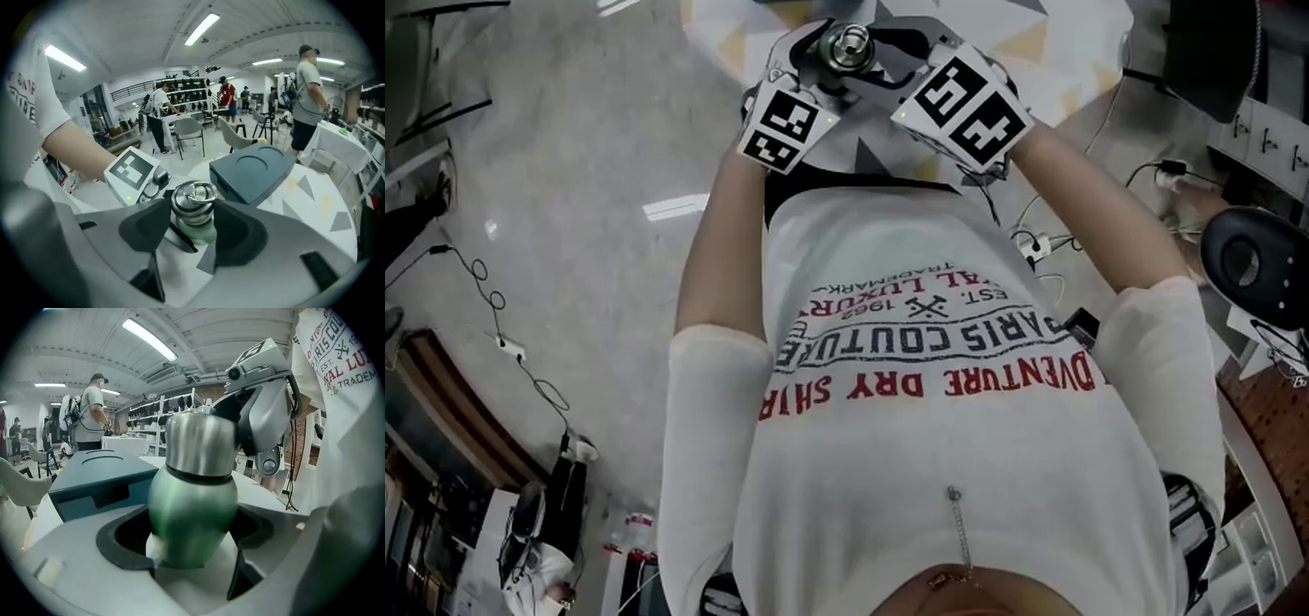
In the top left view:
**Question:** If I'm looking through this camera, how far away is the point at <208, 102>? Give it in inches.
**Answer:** 131.5 in.

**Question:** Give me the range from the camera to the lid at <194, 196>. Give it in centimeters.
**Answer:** 10.1 cm.

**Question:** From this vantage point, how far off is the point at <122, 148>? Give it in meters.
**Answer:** 2.597 m.

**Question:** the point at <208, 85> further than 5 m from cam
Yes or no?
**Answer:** No.

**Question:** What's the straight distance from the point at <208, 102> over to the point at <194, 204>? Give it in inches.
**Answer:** 155.2 in.

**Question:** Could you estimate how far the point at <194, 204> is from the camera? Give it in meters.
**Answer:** 0.096 m.

